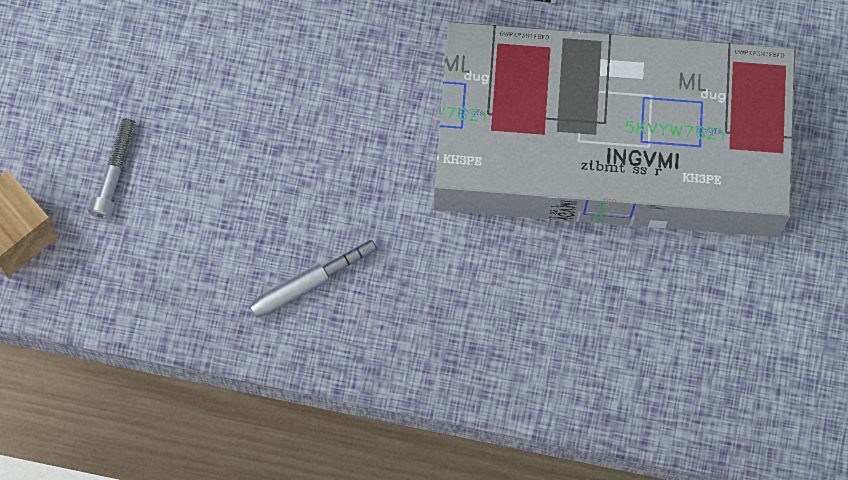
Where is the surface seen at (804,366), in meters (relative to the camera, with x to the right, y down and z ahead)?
(0.194, 0.064, 1.145)

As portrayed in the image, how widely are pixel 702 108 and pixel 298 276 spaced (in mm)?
223

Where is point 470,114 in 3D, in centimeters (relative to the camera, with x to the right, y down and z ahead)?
(2.4, -6.4, 114.5)

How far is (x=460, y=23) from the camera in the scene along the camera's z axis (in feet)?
3.806

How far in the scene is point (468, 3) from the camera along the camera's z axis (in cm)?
120.4

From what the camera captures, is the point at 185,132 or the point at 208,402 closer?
the point at 185,132

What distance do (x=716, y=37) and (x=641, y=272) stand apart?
0.138 meters

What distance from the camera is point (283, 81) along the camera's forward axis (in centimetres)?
118.9

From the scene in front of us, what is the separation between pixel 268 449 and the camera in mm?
1869

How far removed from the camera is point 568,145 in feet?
3.742

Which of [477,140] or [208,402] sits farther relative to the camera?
[208,402]

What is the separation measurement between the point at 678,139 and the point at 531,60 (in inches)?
3.37

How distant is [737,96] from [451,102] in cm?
14.6

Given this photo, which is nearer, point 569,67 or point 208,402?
point 569,67

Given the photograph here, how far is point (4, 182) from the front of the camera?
1135 mm

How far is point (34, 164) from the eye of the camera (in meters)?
1.174

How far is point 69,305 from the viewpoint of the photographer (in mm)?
1151
